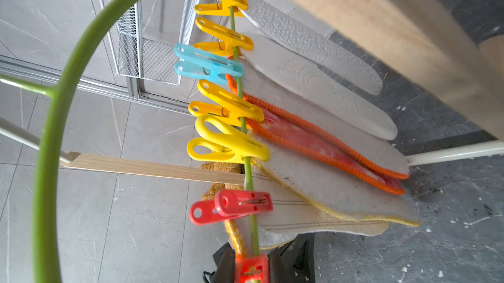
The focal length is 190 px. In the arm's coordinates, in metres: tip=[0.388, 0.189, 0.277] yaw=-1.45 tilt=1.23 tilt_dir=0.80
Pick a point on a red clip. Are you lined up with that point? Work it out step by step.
Red clip: pixel (233, 204)
Spot straight below the gripper: (455, 244)
Error right in the picture ≈ -0.013 m
Error up in the picture ≈ 0.027 m
Picture right, in the arm's axes = (cos(yaw), sin(yaw)) = (cos(-1.45), sin(-1.45)) = (0.121, -0.993)
Picture up, in the arm's axes = (-sin(yaw), cos(yaw)) = (0.993, 0.121)
Move = error right * picture right + error up * picture up = -0.013 * (0.121, -0.993) + 0.027 * (0.993, 0.121) = (0.025, 0.016) m
New position = tip + move = (0.388, 0.189) + (0.025, 0.016) = (0.413, 0.205) m
Length of the move = sqrt(0.025^2 + 0.016^2) = 0.030 m
Lined up (within 0.02 m)? 0.030 >= 0.02, so no
